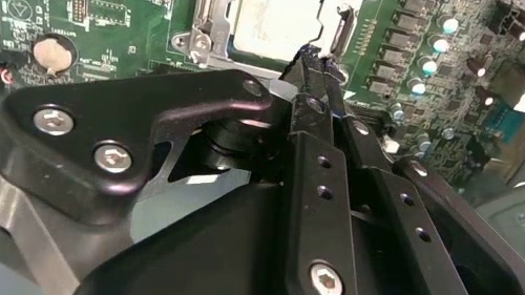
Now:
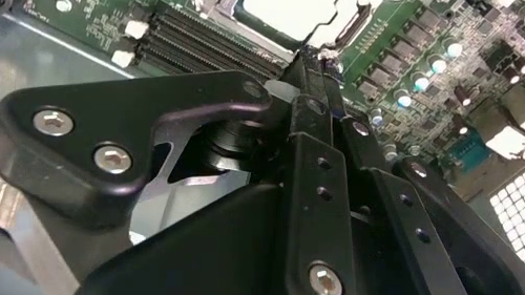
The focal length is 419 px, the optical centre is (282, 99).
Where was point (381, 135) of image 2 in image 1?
[410, 128]
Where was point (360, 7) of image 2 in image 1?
[343, 14]
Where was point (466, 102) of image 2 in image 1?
[481, 72]
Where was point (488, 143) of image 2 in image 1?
[516, 107]
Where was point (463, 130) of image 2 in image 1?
[489, 101]
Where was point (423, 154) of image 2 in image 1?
[459, 135]
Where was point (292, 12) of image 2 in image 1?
[280, 38]
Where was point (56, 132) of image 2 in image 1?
on the gripper
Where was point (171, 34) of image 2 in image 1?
hidden
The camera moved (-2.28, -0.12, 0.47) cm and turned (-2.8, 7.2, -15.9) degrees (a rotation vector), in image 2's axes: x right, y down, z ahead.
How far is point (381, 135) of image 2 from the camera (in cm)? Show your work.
In image 1: (410, 128)
Lens distortion: small
Corrected for the turn = (410, 128) rotated by (2.8, -7.2, 15.9) degrees = (345, 133)
Shift in x = 345 − 381 = -36 px
Pixels from centre = 345 − 282 = 63 px
Depth = (focal length × move right − pixels from centre × move ahead) ÷ shift = (419 × (-2.28) − 63 × 0.47) ÷ (-36) = (-955.32 − 29.61) ÷ (-36) = -984.93 ÷ (-36) = 27.4 cm
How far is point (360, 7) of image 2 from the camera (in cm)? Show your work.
In image 1: (343, 14)
Lens distortion: small
Corrected for the turn = (343, 14) rotated by (2.8, -7.2, 15.9) degrees = (315, 7)
Shift in x = 315 − 360 = -45 px
Pixels from centre = 315 − 282 = 33 px
Depth = (focal length × move right − pixels from centre × move ahead) ÷ shift = (419 × (-2.28) − 33 × 0.47) ÷ (-45) = (-955.32 − 15.51) ÷ (-45) = -970.83 ÷ (-45) = 21.6 cm
